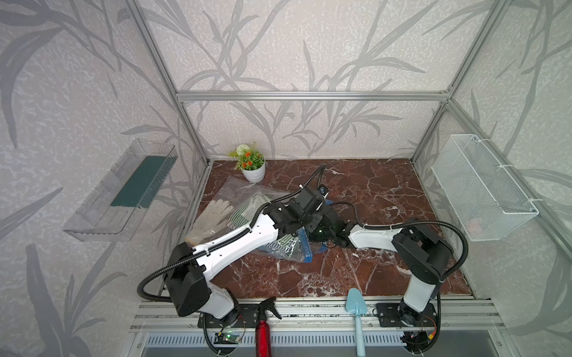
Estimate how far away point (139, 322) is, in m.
0.746
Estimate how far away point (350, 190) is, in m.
1.104
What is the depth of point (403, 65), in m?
0.888
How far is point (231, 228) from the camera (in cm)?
93.2
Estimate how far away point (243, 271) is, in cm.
85.2
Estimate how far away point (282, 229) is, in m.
0.530
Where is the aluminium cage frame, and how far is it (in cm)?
(146, 318), 76.3 cm
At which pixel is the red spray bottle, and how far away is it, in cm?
(263, 332), 69.5 cm
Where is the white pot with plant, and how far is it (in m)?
(251, 162), 1.006 m
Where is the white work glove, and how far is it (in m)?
(216, 210), 1.016 m
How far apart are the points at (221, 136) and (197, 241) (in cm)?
53.8
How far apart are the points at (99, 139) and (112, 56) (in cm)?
26.1
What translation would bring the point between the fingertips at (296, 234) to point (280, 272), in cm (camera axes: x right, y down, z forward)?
-6.0, 13.9, -4.3
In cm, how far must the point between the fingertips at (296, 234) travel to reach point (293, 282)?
17.7
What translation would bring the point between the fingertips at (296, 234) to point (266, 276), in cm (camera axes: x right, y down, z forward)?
-11.5, 15.0, -5.0
